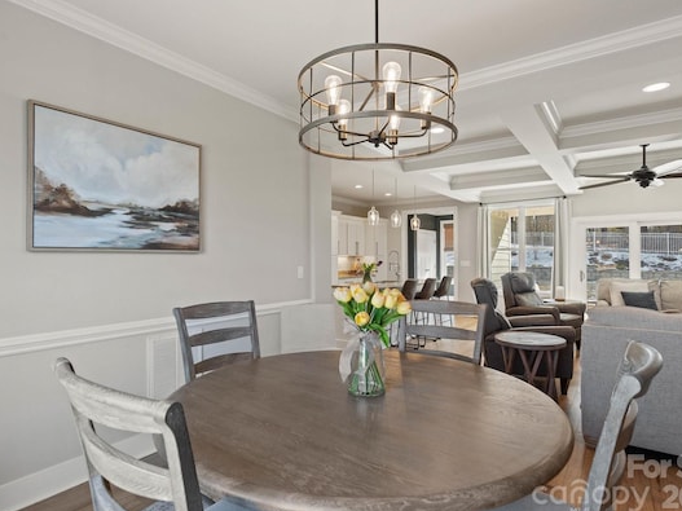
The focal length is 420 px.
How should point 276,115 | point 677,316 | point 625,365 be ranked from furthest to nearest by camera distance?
point 276,115 > point 677,316 > point 625,365

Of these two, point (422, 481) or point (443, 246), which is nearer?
point (422, 481)

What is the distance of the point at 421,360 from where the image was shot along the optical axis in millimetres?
1886

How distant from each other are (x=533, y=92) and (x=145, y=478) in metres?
3.21

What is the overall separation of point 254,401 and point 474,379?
82cm

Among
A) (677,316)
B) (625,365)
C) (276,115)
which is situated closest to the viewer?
(625,365)

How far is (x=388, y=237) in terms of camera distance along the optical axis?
376 inches

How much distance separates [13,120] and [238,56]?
1336mm

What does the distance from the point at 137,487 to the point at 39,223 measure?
6.27ft

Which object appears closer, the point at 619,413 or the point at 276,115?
the point at 619,413

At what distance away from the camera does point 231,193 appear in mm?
3183

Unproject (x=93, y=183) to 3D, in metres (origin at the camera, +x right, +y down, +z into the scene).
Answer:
(-1.38, -0.40, 2.35)

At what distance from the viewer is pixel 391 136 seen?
1911 millimetres

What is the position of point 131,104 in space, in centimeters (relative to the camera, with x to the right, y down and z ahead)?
(-128, -92, 257)

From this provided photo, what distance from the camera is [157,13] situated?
7.56ft

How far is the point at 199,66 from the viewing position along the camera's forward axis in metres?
2.89

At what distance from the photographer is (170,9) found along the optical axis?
2263 mm

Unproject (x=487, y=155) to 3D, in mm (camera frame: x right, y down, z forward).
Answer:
(1769, -1204, 5026)

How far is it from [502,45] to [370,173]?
11.5ft

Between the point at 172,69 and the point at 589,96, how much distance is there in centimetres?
340

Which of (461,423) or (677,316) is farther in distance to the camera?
(677,316)

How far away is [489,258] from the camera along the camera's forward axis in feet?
27.3

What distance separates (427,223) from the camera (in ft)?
34.9
